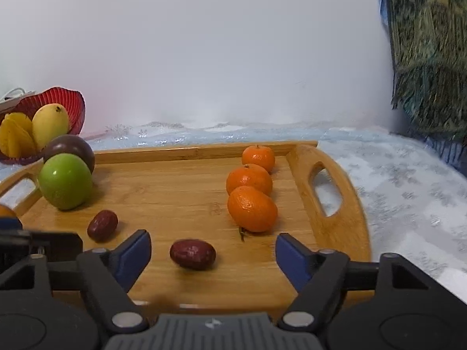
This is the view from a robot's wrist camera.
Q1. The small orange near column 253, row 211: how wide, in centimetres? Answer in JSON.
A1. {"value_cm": 4.1}

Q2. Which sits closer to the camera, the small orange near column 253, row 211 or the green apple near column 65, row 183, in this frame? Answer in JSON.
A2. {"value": "small orange"}

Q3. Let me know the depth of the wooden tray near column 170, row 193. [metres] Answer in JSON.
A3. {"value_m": 0.308}

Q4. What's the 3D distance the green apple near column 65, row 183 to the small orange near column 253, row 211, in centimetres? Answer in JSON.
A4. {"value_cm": 18.6}

